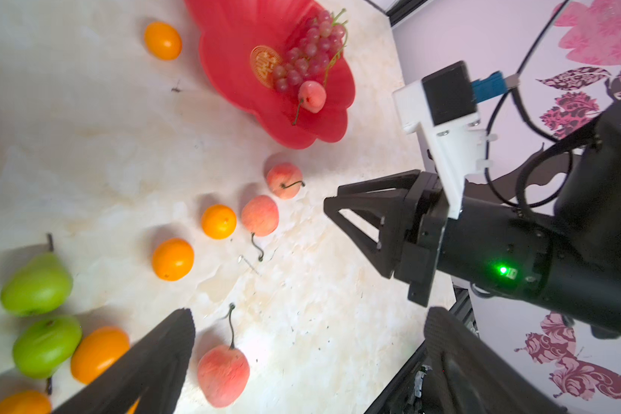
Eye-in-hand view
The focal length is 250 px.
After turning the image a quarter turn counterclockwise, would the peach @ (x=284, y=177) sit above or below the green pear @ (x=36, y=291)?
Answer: above
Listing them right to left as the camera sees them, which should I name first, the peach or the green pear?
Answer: the peach
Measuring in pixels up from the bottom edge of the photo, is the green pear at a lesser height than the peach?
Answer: yes
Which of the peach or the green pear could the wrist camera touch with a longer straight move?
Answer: the peach
